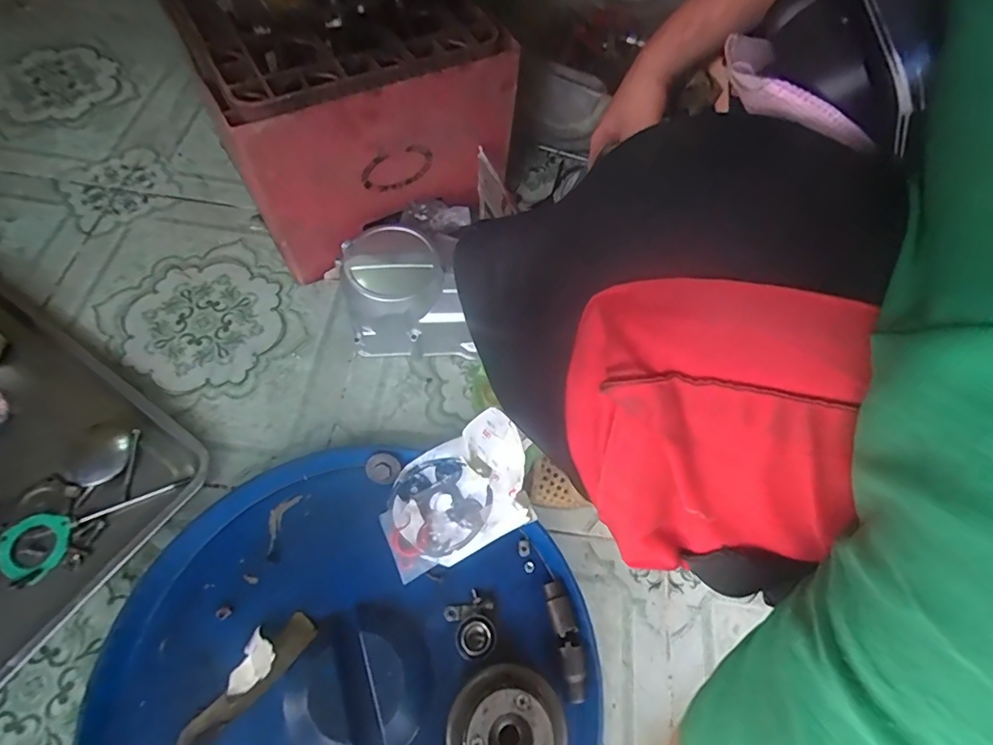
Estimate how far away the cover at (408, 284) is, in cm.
61.1
